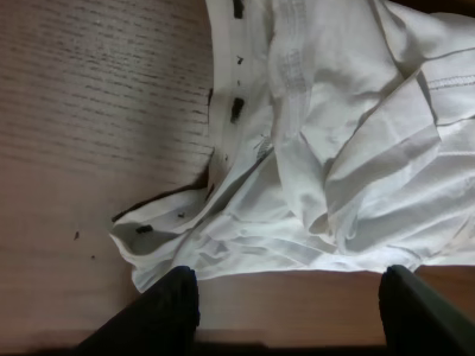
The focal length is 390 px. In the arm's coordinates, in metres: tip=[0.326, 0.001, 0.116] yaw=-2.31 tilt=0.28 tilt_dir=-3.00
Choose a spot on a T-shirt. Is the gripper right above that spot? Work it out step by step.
T-shirt: at (384, 113)
Going straight down, the gripper lands at: (236, 75)
Error right in the picture ≈ 0.065 m
Error up in the picture ≈ -0.009 m
Picture right, in the arm's axes = (cos(yaw), sin(yaw)) = (cos(-2.31), sin(-2.31)) = (-0.674, -0.739)
Picture up, in the arm's axes = (-sin(yaw), cos(yaw)) = (0.739, -0.674)
Move = error right × picture right + error up × picture up = 0.065 × (-0.674, -0.739) + (-0.009) × (0.739, -0.674) = (-0.050, -0.042) m
Goal = tip + move = (0.326, 0.001) + (-0.050, -0.042) = (0.276, -0.041) m
Distance to move = √((-0.050)² + (-0.042)²) = 0.065 m
Lined up (within 0.02 m)? 0.065 ≥ 0.02, so no
